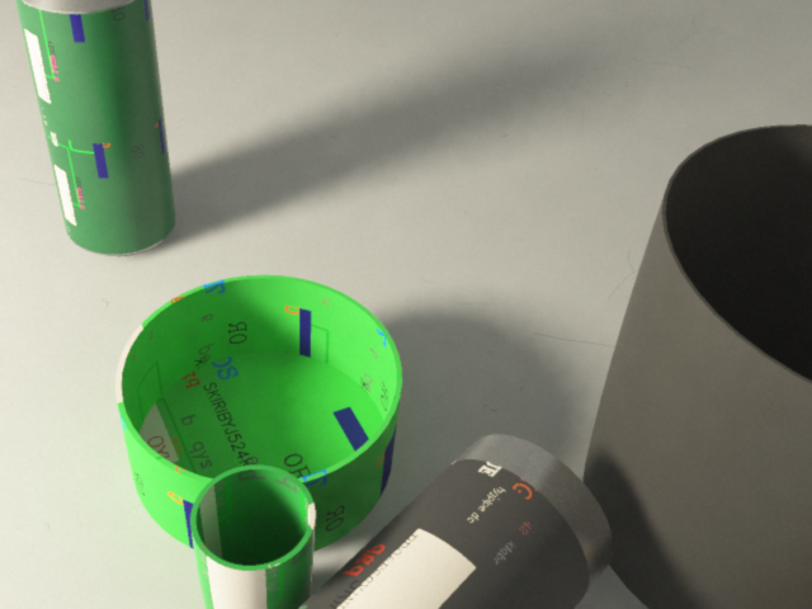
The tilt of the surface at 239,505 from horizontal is 89°.
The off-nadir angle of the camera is 46°.
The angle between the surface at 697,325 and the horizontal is 90°.
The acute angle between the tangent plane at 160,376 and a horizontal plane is 90°.
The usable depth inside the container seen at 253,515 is 6.1 centimetres.
